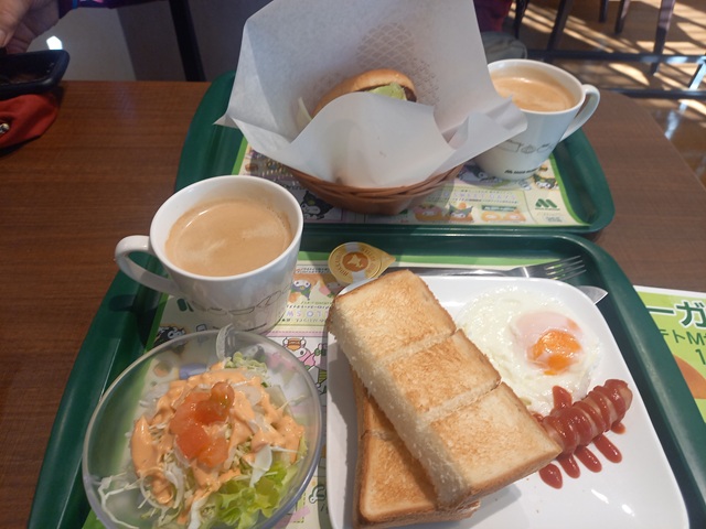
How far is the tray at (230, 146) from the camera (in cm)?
49.2
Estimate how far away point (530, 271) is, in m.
0.38
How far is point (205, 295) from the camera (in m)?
0.31
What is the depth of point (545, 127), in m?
0.44
